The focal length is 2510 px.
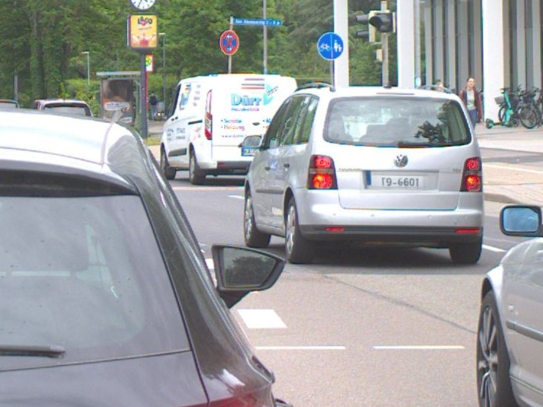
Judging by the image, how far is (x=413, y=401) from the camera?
12.3 m

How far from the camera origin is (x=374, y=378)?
1344cm

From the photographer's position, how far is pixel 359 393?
12722mm

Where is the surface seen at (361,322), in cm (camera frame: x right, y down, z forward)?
(60, 79, 1698)

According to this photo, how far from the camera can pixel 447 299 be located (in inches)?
738

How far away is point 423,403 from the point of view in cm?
1252

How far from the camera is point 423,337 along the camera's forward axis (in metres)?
15.8

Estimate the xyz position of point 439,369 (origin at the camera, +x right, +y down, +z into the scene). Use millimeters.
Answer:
(916, 904, 13901)

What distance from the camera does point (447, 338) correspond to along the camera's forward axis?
15.8 metres

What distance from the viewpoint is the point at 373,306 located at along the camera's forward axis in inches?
718

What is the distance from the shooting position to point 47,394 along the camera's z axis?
13.7ft

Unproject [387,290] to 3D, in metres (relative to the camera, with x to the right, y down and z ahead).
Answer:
(0.89, 0.67, 19.61)

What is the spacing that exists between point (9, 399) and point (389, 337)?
11.8 meters
